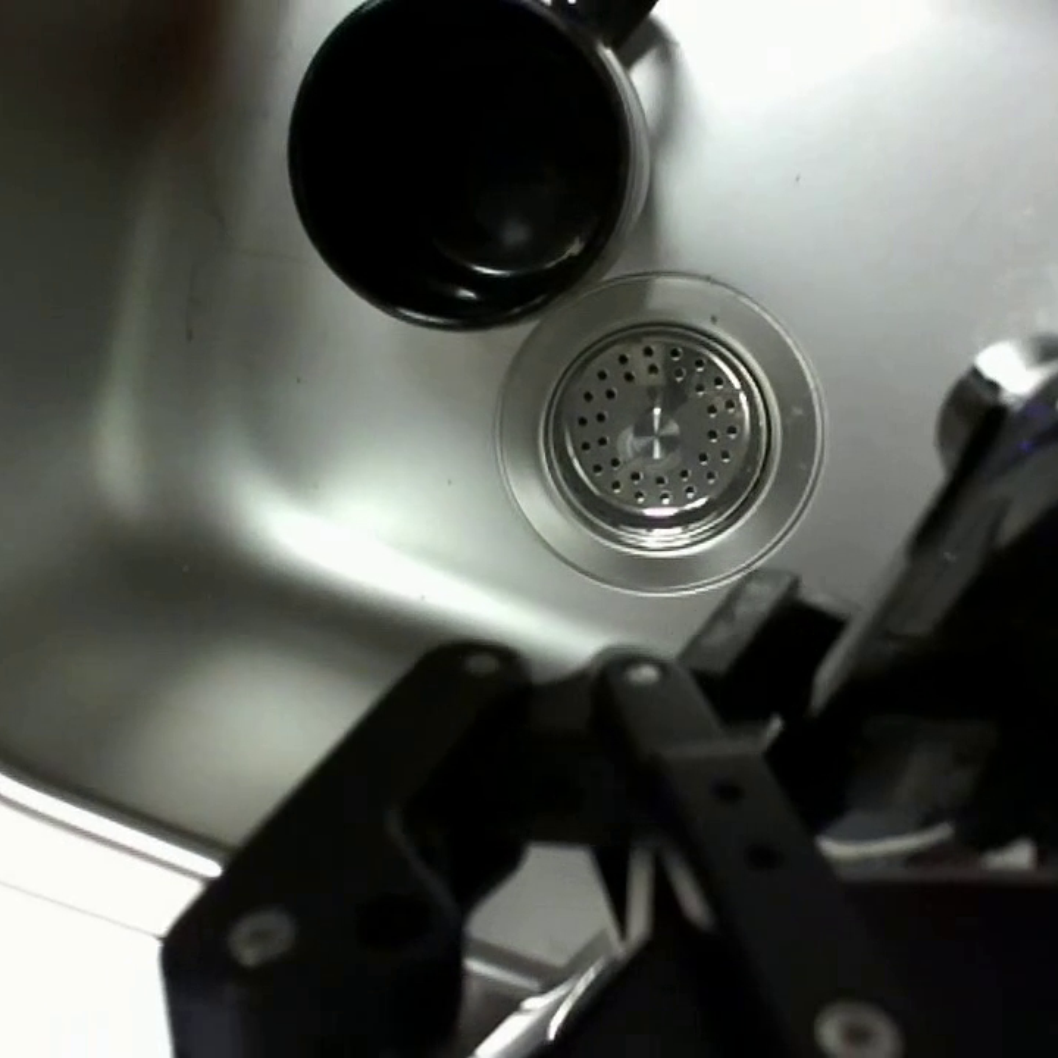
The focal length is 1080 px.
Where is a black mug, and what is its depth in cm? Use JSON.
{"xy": [468, 130], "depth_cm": 35.4}
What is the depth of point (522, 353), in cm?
39.1
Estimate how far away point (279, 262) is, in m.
0.390
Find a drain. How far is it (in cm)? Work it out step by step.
Position in the image: (656, 423)
Edge pixels: (500, 432), (820, 432)
Size in pixels = 820 - 500 = 320 px
Physical size ≈ 11.7 cm
Distance = focal length · physical size / size in pixels = 1080 · 11.7 / 320 = 39.5 cm
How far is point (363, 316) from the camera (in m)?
0.393
